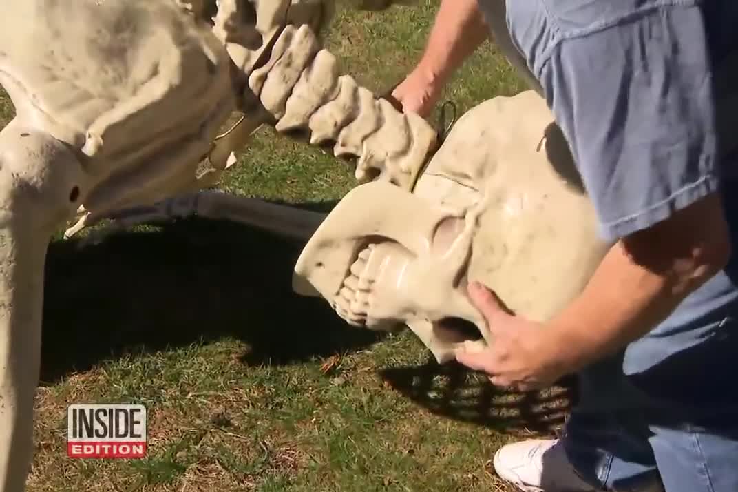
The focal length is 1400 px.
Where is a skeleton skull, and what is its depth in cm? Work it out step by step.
Position in the image: (462, 231)
Endpoints: (301, 292), (578, 178)
Apparent size = √((578 - 301)² + (292 - 178)²) = 300 px
True size ≈ 35.7 cm
Distance from the camera = focal length × true size / apparent size = 1400 × 35.7 / 300 = 166.6 cm
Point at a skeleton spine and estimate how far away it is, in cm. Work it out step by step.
Position in the image: (340, 110)
Endpoints: (270, 61), (421, 165)
Apparent size = √((421 - 270)² + (165 - 61)²) = 183 px
True size ≈ 23.3 cm
Distance from the camera = focal length × true size / apparent size = 1400 × 23.3 / 183 = 178.3 cm
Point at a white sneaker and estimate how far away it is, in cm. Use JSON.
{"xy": [547, 470], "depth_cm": 212.4}
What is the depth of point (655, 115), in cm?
119.8
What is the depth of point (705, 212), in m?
1.262
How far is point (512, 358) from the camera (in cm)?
151.6
